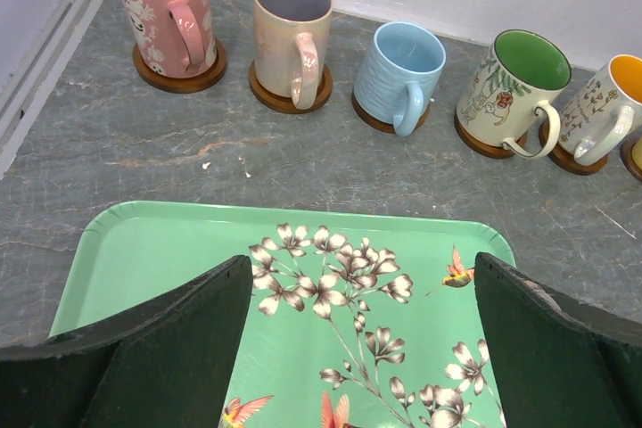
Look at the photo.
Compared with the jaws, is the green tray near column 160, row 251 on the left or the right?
left

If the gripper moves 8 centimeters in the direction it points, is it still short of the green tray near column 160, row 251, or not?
yes

